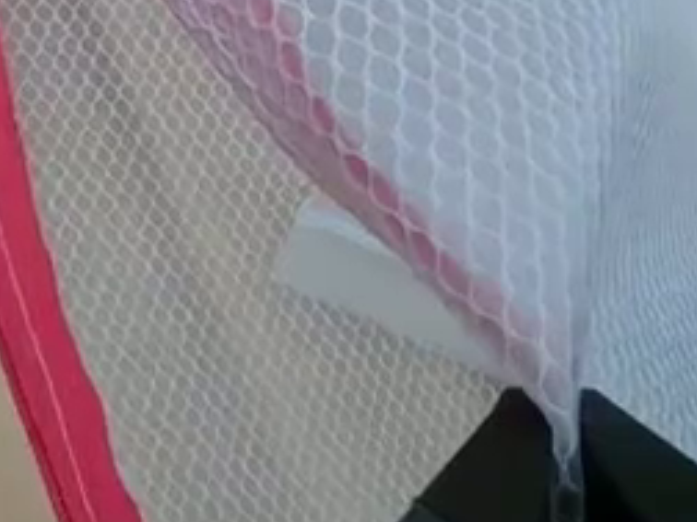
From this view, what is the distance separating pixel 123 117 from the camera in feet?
0.70

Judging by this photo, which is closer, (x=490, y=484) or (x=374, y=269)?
(x=490, y=484)

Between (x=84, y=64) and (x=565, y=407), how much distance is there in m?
0.16

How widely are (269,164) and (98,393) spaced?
65 mm

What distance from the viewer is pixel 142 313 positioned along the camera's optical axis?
20.9 centimetres

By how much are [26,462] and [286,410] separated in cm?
5.6

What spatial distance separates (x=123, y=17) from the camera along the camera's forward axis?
0.21 meters

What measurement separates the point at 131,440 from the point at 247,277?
0.04 m

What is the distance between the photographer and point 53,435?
203 millimetres

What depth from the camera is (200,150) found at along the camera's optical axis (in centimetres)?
21.5

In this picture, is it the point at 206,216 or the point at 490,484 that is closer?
the point at 490,484

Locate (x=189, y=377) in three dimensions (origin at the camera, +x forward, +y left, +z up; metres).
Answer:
(0.209, 0.035, -0.026)

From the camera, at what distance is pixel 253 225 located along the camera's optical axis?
21.5 cm

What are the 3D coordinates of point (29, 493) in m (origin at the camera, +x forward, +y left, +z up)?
(0.201, 0.068, -0.050)

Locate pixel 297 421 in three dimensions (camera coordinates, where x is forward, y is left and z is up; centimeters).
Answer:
(21.1, 1.1, -3.7)

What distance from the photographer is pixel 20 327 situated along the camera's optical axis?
8.07 inches

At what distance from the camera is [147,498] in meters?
0.20

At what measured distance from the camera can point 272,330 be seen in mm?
213

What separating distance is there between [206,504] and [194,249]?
0.06 meters

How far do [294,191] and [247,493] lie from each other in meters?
0.07
